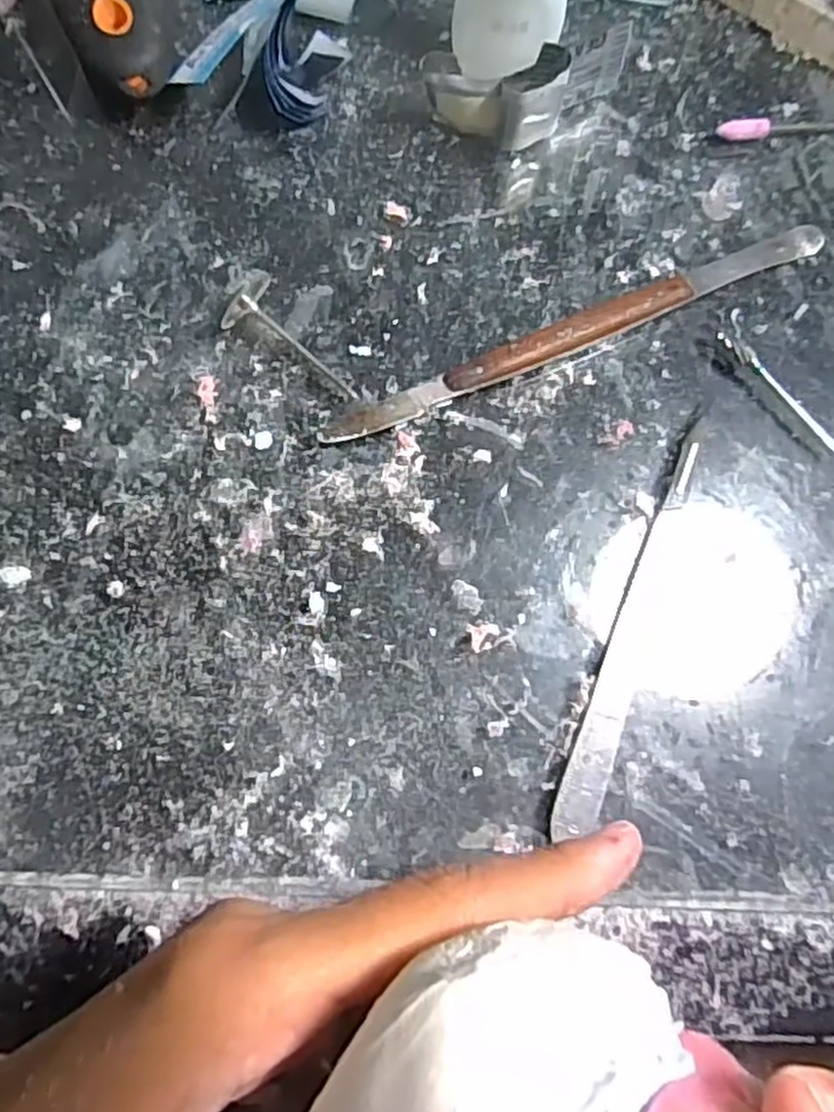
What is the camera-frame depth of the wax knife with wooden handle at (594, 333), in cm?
23.7
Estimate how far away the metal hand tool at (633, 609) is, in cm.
21.6
